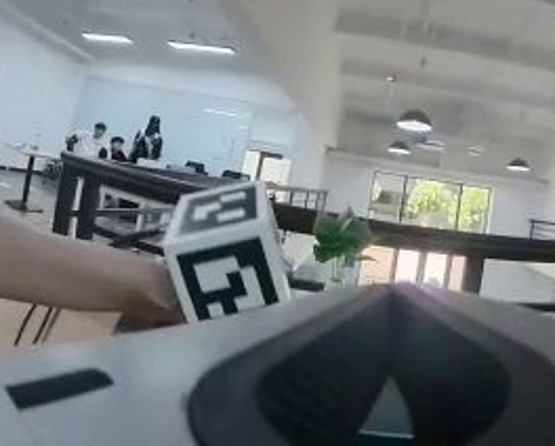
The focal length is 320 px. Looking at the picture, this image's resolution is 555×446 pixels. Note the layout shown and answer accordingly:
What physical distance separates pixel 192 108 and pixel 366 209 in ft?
13.01

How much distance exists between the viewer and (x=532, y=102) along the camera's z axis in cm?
405.2

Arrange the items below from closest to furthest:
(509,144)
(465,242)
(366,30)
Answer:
(465,242) < (366,30) < (509,144)

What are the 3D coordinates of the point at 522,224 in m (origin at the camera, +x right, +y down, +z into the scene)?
(4.939, 0.302, 5.380)

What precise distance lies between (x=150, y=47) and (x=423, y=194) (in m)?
6.26

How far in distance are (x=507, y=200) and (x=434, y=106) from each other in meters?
2.59

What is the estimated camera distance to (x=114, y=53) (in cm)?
618.9

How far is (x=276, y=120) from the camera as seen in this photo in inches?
222.37

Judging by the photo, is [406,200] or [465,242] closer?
[465,242]

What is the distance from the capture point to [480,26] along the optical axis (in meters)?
3.00

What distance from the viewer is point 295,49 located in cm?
301.7

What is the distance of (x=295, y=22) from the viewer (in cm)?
274.7

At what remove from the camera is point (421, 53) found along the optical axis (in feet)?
13.36

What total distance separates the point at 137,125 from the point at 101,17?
8.036 ft

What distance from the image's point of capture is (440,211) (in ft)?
19.57

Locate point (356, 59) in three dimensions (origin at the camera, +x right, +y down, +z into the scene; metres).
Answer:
(1.273, -2.840, 4.972)

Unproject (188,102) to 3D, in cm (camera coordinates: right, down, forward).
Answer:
(-180.6, -220.9, 601.6)

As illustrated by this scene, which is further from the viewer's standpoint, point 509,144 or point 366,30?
point 509,144

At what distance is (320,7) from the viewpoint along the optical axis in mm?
3376

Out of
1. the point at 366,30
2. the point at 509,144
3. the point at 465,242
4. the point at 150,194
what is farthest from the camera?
the point at 509,144

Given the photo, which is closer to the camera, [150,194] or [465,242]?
[465,242]

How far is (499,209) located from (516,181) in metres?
0.71

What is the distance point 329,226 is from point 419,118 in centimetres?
368.4
